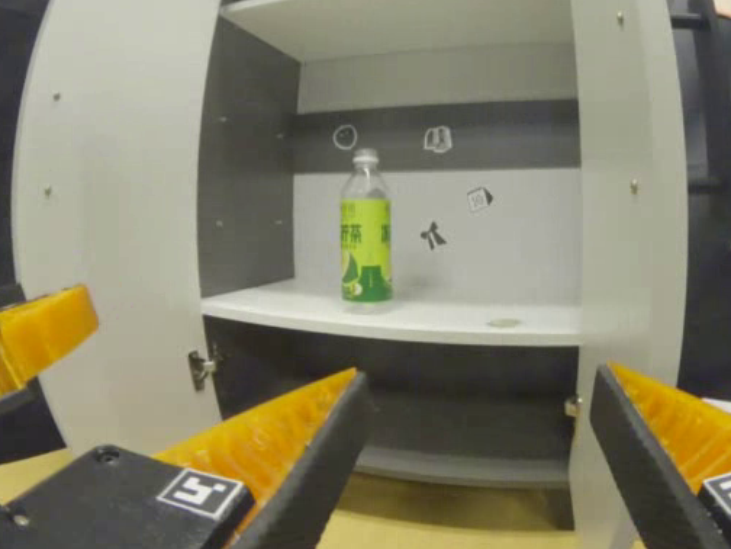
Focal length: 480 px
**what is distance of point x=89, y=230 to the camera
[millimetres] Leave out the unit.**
417

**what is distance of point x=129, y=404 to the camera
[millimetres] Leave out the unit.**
474

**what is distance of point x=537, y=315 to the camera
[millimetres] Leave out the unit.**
509

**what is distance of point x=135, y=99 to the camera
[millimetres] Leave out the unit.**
439

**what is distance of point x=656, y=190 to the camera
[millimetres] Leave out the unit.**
157

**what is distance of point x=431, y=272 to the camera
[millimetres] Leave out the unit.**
736

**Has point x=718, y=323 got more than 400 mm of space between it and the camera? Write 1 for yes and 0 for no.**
1

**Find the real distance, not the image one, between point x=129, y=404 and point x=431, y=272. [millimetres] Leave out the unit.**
499

